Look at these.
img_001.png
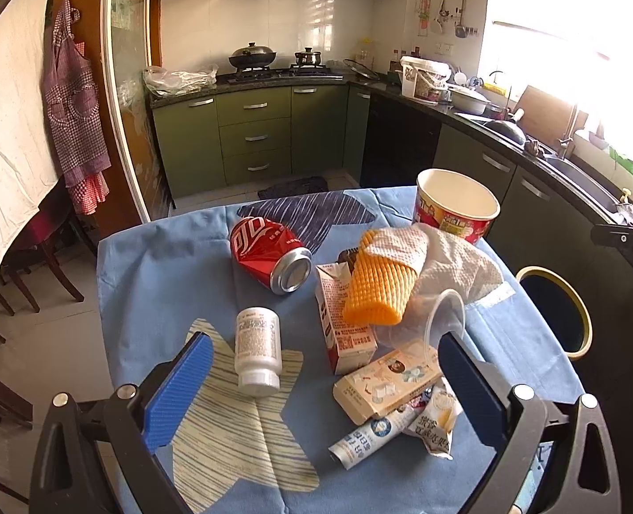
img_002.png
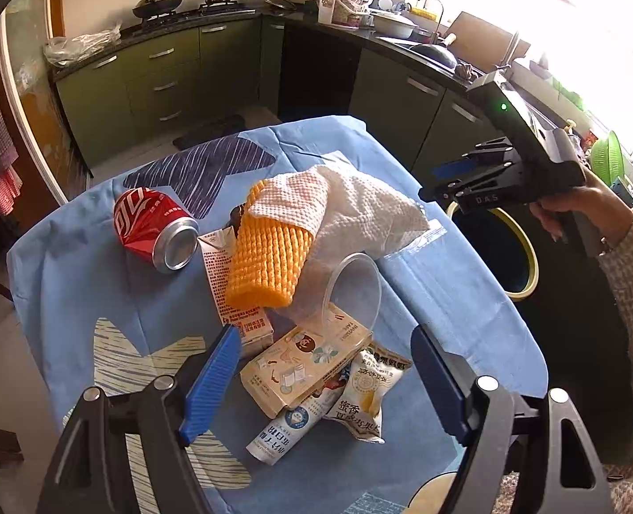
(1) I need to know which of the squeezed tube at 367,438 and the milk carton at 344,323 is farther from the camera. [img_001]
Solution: the milk carton
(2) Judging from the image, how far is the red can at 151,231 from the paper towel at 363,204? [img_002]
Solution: 8.6 in
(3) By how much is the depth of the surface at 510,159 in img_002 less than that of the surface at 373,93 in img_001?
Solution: 44.8 in
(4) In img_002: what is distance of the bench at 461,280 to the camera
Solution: 12.4 in
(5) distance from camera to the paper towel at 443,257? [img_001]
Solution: 11.0 in
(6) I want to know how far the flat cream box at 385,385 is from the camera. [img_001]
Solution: 9.1 in
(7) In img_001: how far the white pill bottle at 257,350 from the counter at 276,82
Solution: 64.8 in
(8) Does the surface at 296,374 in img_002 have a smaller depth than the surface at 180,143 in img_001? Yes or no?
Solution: yes
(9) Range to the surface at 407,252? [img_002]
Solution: 12.8 in
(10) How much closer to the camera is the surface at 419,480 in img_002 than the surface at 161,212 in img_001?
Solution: 48.9 in
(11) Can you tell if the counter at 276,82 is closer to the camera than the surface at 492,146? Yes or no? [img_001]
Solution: no
